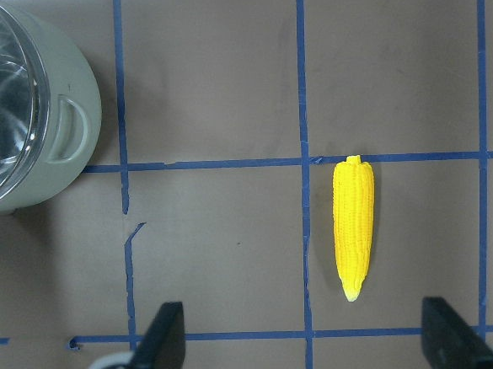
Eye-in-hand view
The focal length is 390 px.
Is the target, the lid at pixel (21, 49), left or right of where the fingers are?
left
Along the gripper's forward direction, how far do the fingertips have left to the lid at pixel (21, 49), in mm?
246 millimeters
